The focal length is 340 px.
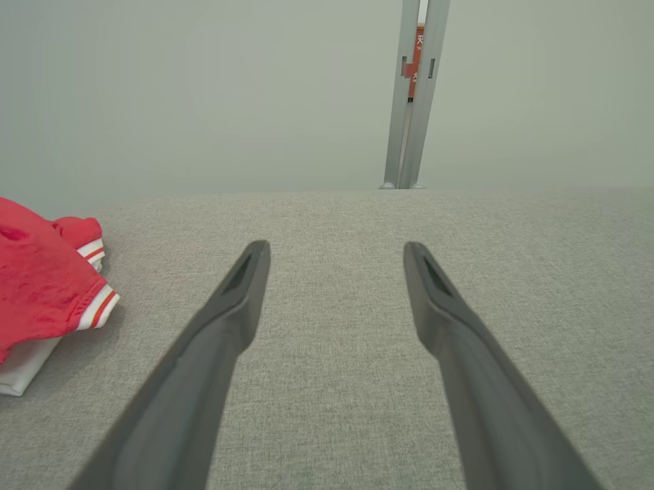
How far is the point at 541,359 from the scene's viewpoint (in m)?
0.221

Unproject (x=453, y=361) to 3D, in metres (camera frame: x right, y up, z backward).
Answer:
(0.027, -0.025, -0.072)

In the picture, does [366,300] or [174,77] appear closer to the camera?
[366,300]

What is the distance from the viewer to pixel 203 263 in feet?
0.983

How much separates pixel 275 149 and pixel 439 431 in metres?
0.616

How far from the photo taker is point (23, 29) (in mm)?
532

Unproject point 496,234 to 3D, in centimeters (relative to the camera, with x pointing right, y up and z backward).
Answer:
(17.5, 1.1, -34.2)

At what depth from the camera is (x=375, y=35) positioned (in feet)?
1.934

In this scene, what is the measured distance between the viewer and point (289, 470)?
0.172 meters

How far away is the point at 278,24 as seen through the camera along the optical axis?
1.861 feet

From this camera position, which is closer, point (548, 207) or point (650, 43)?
point (548, 207)

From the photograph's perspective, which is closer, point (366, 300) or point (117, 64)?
point (366, 300)

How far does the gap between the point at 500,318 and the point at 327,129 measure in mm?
536

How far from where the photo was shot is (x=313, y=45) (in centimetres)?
59.1

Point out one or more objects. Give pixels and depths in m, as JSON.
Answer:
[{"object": "garment", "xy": [5, 300], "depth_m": 0.187}]

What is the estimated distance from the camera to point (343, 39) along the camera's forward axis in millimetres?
588

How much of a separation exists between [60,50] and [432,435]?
0.790 meters

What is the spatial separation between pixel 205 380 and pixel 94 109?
754 mm
